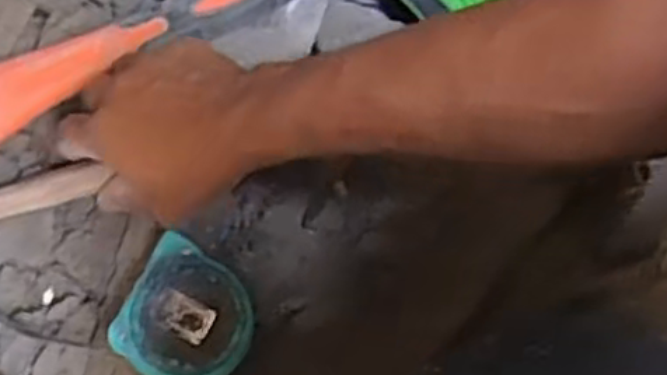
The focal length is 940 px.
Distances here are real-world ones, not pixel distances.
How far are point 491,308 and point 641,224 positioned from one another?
0.410 feet

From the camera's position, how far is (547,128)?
434mm

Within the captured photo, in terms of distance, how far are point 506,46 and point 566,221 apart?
0.301 meters

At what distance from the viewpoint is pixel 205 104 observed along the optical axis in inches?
19.62

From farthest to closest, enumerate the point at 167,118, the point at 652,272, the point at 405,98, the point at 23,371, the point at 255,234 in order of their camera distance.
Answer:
the point at 652,272, the point at 255,234, the point at 23,371, the point at 167,118, the point at 405,98

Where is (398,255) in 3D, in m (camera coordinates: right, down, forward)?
(0.045, 0.048, 0.668)

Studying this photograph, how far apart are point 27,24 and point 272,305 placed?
25.0 cm

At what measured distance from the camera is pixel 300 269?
63.9cm

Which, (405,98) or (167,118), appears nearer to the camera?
(405,98)

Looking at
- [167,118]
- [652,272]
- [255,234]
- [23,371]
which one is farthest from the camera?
[652,272]

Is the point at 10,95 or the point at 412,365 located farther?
the point at 412,365

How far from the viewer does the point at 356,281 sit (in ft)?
2.144

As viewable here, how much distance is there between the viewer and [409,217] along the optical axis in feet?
2.193

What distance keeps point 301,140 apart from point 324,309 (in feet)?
0.627

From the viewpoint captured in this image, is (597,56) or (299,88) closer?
(597,56)

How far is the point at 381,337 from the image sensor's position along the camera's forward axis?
66.2 centimetres

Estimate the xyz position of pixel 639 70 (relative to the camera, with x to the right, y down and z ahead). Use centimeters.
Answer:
(12.4, -4.7, 40.7)

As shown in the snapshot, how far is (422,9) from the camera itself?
661mm

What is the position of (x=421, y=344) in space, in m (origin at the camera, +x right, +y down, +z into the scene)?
(0.062, 0.112, 0.671)

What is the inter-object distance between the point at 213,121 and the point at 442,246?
0.795 feet

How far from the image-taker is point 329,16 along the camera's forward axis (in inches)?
26.65

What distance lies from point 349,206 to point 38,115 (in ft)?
0.715

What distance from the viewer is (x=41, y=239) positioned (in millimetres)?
603
